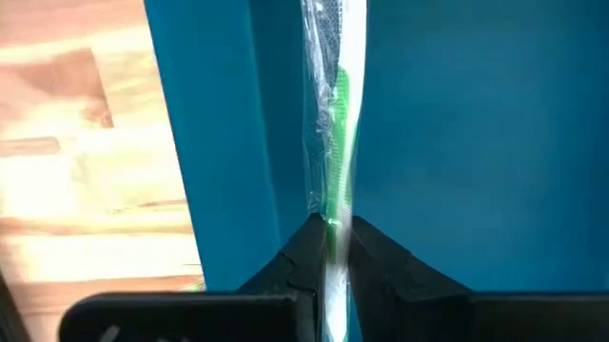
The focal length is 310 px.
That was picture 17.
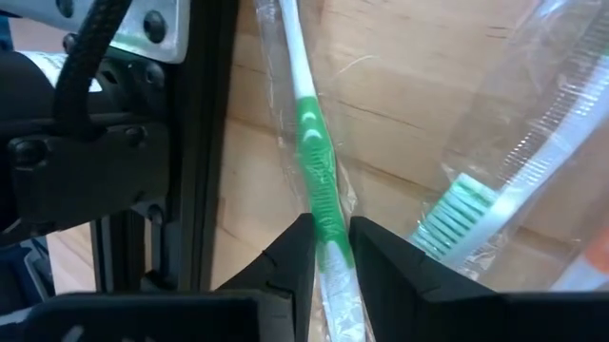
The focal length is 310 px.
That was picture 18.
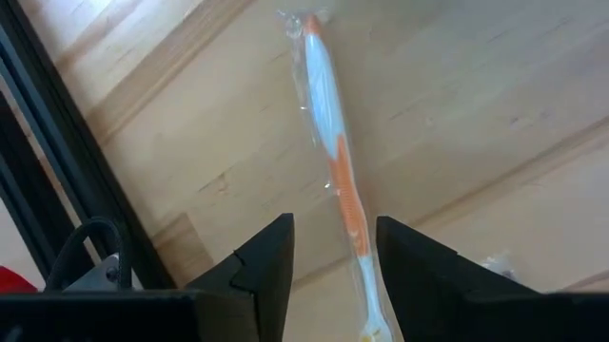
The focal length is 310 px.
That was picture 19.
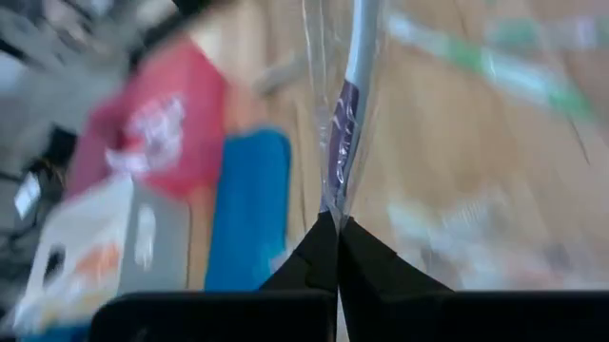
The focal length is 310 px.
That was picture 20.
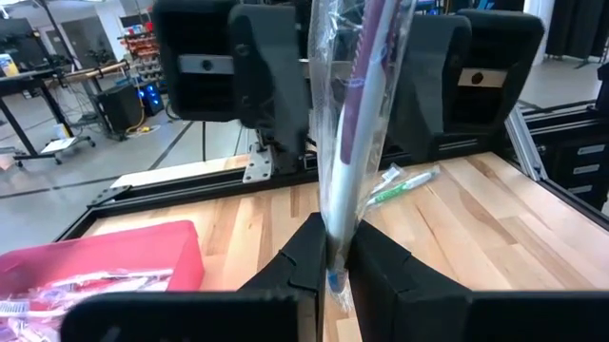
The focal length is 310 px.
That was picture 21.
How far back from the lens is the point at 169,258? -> 39.5 cm.
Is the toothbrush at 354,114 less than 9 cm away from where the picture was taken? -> Yep.
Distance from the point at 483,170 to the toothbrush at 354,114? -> 50.3 cm.
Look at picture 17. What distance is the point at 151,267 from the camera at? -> 18.1 cm.
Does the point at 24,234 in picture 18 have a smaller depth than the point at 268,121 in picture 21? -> Yep.
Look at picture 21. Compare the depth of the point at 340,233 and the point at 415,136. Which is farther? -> The point at 415,136.
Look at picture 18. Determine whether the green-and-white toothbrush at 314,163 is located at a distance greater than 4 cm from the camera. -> Yep.
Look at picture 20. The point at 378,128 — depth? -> 28.0 cm.
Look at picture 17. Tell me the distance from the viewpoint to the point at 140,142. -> 15.7 cm.
